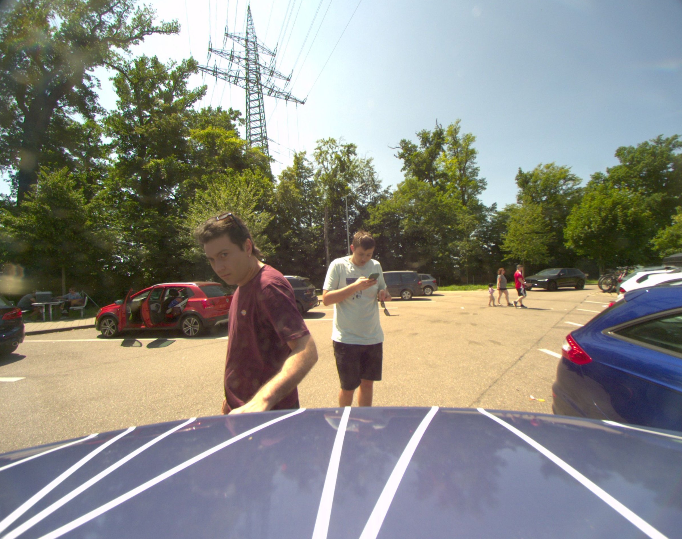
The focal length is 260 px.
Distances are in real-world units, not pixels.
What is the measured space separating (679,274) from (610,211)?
76.2ft

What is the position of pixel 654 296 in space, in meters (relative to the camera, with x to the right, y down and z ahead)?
(4.21, 0.36, 3.34)

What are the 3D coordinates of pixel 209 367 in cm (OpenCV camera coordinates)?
(-58, 43, 115)

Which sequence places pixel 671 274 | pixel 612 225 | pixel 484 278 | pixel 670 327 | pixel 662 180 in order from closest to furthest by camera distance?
pixel 670 327 → pixel 671 274 → pixel 612 225 → pixel 484 278 → pixel 662 180

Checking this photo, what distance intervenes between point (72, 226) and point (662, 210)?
250 ft

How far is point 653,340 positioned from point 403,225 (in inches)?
1047

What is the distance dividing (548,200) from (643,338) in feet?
153

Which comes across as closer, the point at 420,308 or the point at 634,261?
the point at 420,308

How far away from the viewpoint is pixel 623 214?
23.5 m

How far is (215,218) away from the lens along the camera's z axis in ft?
55.7

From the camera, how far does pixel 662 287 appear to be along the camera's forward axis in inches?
130

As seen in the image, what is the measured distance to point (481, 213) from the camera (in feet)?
112

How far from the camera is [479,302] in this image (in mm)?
13633

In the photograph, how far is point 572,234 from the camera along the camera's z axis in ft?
84.0

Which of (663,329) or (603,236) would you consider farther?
(603,236)

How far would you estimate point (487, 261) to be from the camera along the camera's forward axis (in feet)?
120

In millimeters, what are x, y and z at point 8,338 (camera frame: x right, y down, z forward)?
(-6882, 1443, 5509)

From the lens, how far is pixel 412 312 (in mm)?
10651

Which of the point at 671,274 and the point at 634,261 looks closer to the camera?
the point at 671,274

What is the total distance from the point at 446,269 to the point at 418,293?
62.2 feet

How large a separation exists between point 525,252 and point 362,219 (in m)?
17.5

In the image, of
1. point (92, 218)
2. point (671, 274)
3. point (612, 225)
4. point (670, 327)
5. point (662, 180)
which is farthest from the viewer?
point (662, 180)

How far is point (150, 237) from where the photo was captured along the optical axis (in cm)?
1985
